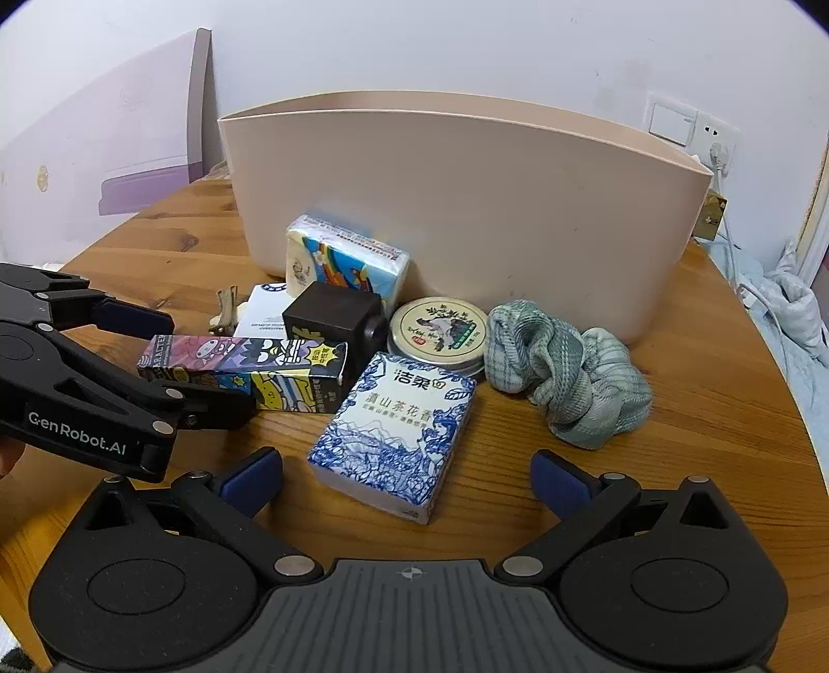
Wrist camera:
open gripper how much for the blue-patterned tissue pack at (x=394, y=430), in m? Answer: 0.048 m
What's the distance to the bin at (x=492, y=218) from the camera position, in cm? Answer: 17.0 cm
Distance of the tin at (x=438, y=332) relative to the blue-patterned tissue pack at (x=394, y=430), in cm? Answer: 6.4 cm
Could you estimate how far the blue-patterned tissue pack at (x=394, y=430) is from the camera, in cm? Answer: 14.4 cm
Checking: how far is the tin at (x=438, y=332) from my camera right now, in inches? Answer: 7.5 in
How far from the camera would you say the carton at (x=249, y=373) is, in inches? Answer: 6.4 in
